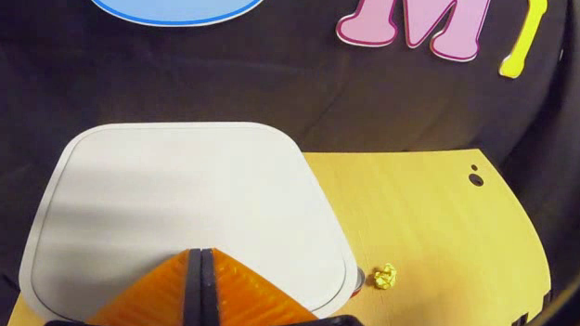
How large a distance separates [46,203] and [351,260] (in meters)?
0.214

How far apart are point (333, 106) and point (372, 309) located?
454 millimetres

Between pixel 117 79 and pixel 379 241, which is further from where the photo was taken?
pixel 379 241

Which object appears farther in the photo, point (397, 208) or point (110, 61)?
point (397, 208)

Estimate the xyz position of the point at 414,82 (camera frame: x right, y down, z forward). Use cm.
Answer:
(27.3, -17.3, 57.2)

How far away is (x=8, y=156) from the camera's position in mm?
460

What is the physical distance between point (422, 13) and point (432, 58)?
119 mm

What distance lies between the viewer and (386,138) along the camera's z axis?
72.5 centimetres

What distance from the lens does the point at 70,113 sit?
0.460 m

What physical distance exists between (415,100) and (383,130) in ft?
0.374

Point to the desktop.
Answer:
(442, 234)

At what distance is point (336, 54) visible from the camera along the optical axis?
48.0 centimetres

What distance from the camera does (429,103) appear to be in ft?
2.099

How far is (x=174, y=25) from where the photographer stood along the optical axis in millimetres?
362

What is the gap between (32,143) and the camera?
0.486 m

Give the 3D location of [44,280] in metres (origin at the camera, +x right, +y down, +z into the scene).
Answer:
(-0.130, 0.088, 0.117)

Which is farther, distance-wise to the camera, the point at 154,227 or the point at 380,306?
the point at 380,306

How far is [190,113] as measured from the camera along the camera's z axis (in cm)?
53.1
